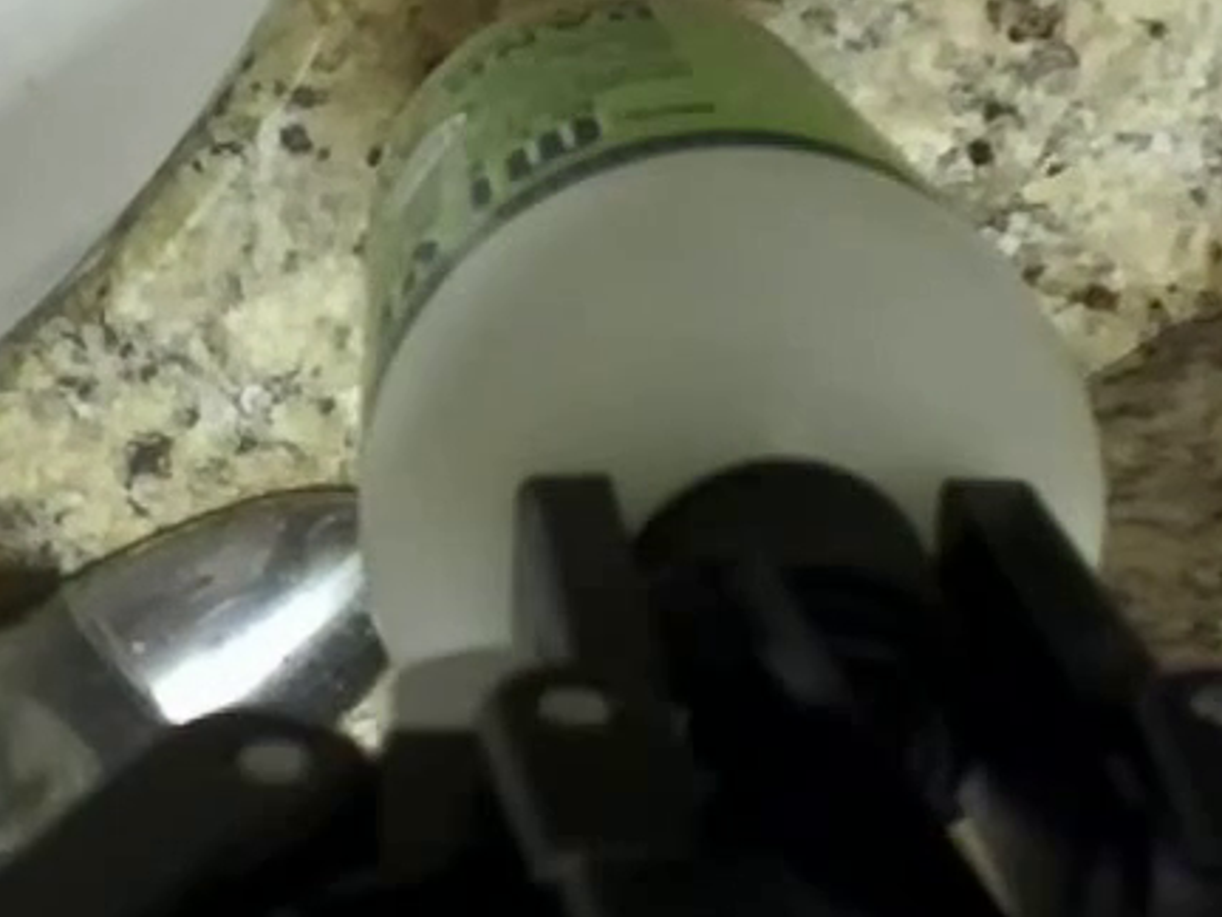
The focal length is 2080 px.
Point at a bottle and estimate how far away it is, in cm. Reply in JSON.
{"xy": [691, 295], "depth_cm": 19.0}
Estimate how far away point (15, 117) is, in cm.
33.3
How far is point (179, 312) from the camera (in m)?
0.34
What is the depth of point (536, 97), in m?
0.23
